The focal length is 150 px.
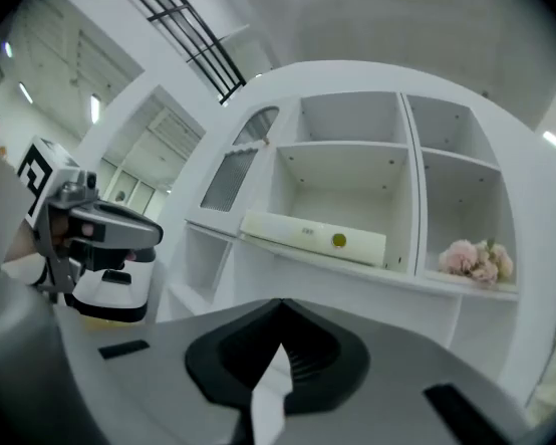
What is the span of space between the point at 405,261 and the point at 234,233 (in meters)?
0.387

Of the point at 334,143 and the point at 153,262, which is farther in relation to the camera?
the point at 153,262

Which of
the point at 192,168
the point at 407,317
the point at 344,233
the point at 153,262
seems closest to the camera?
the point at 344,233

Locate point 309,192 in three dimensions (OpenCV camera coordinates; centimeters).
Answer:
(13.0, -12.5, 61.2)

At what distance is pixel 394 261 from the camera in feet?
0.989

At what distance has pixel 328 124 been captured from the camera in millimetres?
601

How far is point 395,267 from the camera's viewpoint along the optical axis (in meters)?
0.281

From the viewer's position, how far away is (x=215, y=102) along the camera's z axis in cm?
151.7

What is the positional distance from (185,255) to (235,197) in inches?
12.40

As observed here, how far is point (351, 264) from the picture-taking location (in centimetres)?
25.7

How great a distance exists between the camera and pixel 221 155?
0.580 meters

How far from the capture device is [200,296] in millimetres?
487

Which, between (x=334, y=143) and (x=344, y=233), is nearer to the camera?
(x=344, y=233)

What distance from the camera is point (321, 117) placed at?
1.908 ft

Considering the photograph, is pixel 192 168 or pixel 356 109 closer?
pixel 356 109

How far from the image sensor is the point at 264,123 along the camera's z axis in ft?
1.798

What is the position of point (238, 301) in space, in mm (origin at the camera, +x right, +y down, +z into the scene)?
(-121, 240, 418)

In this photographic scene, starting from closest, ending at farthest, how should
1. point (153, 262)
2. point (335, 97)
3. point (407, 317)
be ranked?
point (407, 317) → point (335, 97) → point (153, 262)

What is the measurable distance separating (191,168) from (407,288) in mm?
1686

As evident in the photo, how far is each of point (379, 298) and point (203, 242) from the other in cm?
66.7

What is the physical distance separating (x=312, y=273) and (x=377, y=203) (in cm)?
33.8

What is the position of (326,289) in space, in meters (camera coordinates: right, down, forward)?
(0.158, 0.218, 0.452)

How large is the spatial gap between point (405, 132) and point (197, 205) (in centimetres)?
69.4
